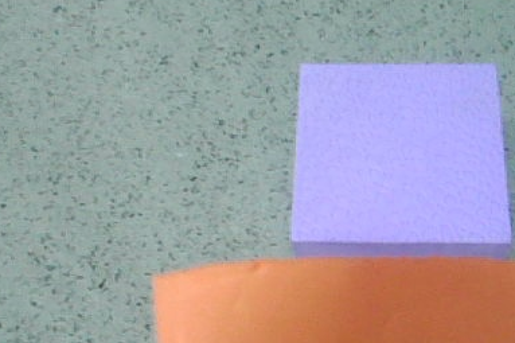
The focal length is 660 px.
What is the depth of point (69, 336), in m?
0.231
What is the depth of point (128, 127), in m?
0.268
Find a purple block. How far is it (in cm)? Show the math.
Pixel: (400, 172)
Endpoints: (296, 161), (503, 161)
Size in pixels = 503 - 296 = 207 px
True size ~ 5.9 cm
Distance = focal length * true size / size in pixels = 660 * 5.9 / 207 = 18.8 cm
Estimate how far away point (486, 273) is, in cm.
9.1
